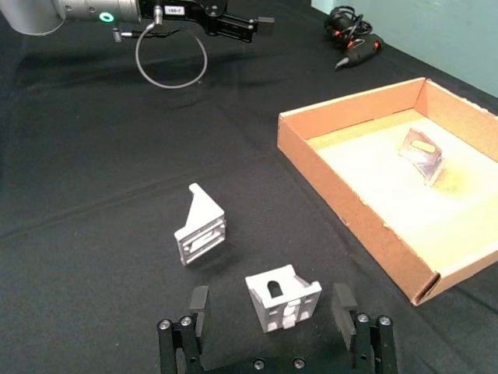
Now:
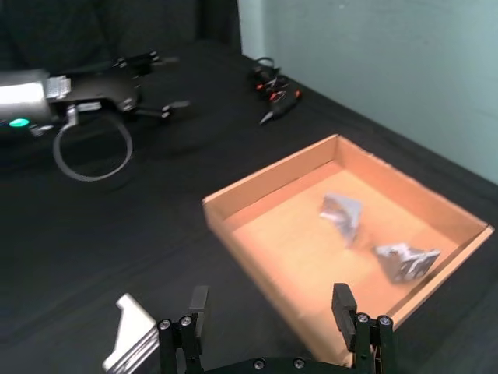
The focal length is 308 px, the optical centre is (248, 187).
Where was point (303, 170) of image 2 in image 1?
[381, 110]
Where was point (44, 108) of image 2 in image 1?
[133, 2]
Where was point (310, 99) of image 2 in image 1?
[388, 54]
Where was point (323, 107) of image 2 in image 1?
[403, 62]
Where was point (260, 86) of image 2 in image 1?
[337, 32]
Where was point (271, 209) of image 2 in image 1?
[344, 141]
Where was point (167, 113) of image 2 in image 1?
[252, 26]
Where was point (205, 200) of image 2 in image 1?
[282, 114]
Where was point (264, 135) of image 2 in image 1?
[337, 79]
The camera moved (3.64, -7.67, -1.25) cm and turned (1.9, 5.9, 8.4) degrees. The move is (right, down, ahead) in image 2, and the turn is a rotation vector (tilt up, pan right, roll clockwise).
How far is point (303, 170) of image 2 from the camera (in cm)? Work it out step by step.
In image 1: (381, 110)
Lens distortion: small
With the camera's turn undone = (381, 110) rotated by (-1.9, -5.9, -8.4) degrees = (333, 108)
Parallax in y = 108 − 170 = -62 px
Pixels from centre = 108 − 187 = -79 px
Depth = (focal length × move down − pixels from centre × move ahead) / parallax = (308 × (-7.67) − (-79) × (-1.25)) / (-62) = (-2362.36 − 98.75) / (-62) = -2461.11 / (-62) = 39.7 cm
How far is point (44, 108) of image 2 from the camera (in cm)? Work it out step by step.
In image 1: (133, 2)
Lens distortion: small
With the camera's turn undone = (133, 2) rotated by (-1.9, -5.9, -8.4) degrees = (72, 28)
Parallax in y = 28 − 108 = -80 px
Pixels from centre = 28 − 187 = -159 px
Depth = (focal length × move down − pixels from centre × move ahead) / parallax = (308 × (-7.67) − (-159) × (-1.25)) / (-80) = (-2362.36 − 198.75) / (-80) = -2561.11 / (-80) = 32.0 cm
